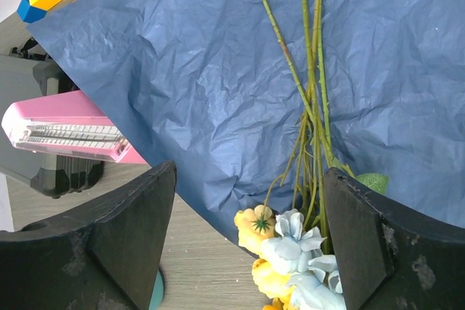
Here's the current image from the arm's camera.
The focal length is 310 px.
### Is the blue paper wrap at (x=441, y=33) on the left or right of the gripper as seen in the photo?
right

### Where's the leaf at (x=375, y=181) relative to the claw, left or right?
right

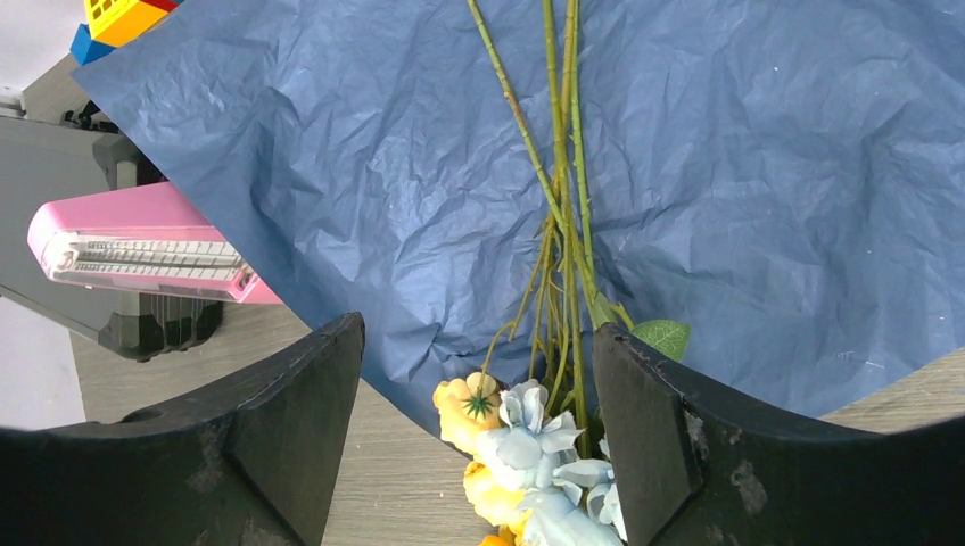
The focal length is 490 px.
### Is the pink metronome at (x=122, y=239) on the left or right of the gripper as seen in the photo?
left

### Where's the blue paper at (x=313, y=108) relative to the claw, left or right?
left

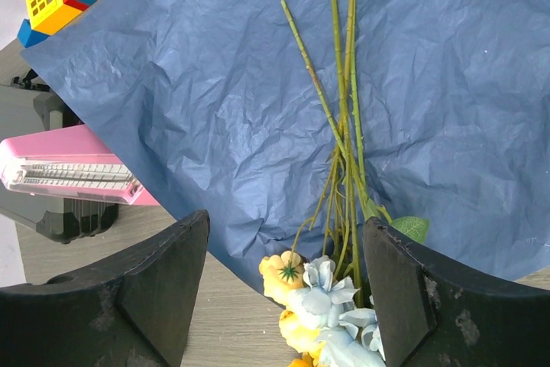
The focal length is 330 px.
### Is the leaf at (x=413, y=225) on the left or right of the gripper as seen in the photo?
right

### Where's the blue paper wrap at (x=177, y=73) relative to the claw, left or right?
left

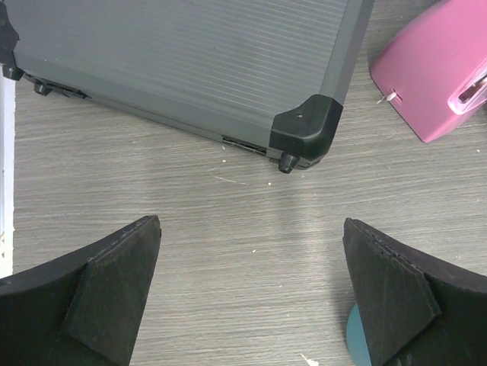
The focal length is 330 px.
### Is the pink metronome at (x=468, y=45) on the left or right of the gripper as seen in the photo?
right

